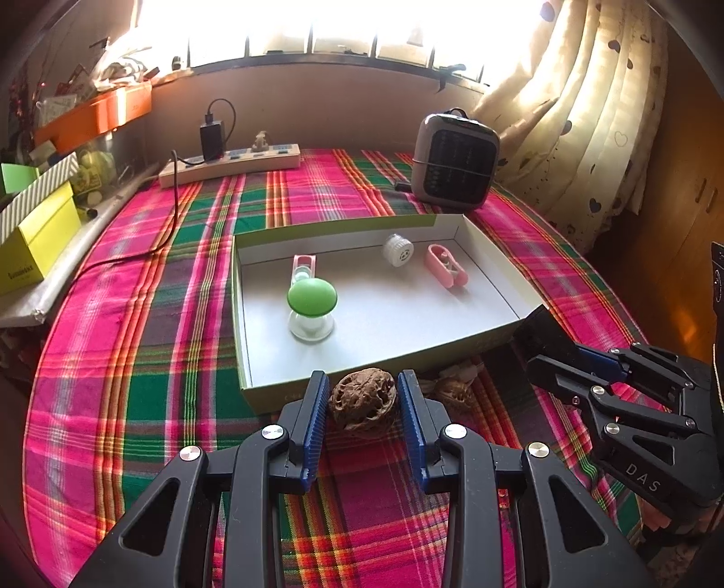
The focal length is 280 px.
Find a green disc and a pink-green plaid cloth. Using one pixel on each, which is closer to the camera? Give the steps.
Green disc: pixel (312, 296), depth ≈ 17.8 cm
Pink-green plaid cloth: pixel (136, 378), depth ≈ 15.1 cm
Comparison: 15.1 < 17.8
Closer: pink-green plaid cloth
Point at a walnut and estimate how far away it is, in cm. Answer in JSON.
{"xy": [363, 403], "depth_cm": 10.0}
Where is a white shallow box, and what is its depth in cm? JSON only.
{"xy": [396, 317], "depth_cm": 21.9}
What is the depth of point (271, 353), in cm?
18.2
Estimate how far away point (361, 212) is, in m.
0.327
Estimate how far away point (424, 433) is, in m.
0.077
